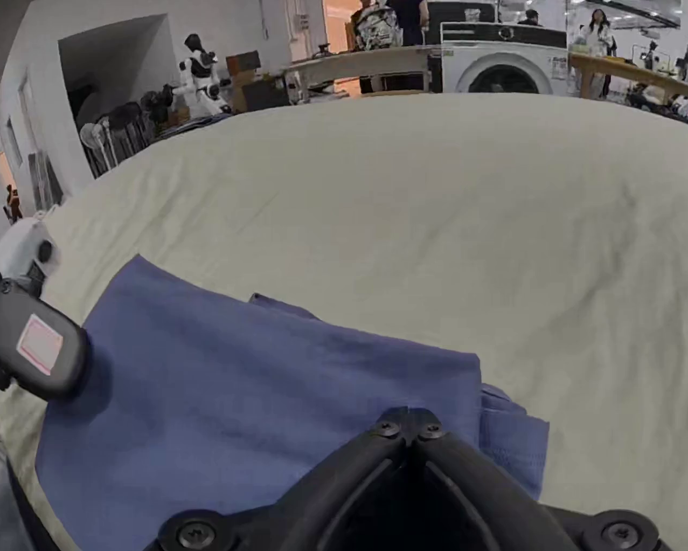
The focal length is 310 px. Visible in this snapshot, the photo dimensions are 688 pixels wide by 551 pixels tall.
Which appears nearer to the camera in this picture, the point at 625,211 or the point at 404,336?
the point at 404,336

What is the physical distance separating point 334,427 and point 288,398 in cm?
4.1

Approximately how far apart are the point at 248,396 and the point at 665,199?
42.4 cm

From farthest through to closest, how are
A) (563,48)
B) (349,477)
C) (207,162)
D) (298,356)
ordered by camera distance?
1. (563,48)
2. (207,162)
3. (298,356)
4. (349,477)

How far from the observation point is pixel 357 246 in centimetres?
23.2

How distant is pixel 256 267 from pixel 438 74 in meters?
1.670

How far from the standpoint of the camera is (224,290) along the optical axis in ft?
0.748

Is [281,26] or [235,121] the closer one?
[235,121]

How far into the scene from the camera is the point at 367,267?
0.693 ft

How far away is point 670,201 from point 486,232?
0.243 metres

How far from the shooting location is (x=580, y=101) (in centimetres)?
63.0

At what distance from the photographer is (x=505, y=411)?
0.427 ft

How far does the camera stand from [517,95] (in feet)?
2.298

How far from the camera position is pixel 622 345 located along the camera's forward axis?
11.4 cm

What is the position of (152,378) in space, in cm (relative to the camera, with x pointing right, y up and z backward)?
(-13.1, -6.7, -17.6)

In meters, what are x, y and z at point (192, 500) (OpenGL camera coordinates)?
(-0.106, -0.140, -0.149)

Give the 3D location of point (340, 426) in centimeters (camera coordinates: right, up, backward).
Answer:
(-0.5, -9.1, -17.2)

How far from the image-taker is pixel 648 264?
0.144 meters

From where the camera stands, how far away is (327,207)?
11.41 inches

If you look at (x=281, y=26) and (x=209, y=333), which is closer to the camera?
(x=209, y=333)

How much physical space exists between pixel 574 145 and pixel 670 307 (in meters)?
0.327

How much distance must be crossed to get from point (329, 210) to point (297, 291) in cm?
10.6

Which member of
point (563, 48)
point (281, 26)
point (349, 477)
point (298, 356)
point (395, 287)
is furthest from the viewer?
point (281, 26)
